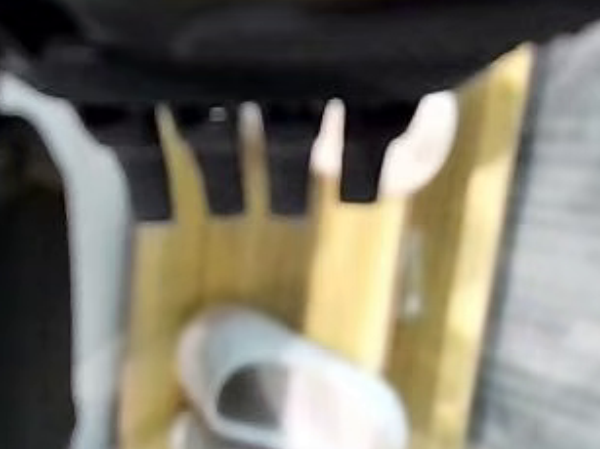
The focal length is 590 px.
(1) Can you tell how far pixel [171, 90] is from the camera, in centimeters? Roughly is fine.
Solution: 8 centimeters from the camera.
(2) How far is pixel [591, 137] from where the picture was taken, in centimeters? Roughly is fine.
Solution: 60 centimeters, roughly.
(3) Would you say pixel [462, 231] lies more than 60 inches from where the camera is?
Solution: no
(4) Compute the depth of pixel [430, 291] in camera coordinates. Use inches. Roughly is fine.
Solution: I'd estimate 24 inches.
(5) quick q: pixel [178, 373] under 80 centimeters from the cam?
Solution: yes
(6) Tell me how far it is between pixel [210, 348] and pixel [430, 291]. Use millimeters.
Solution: My estimate is 230 millimeters.
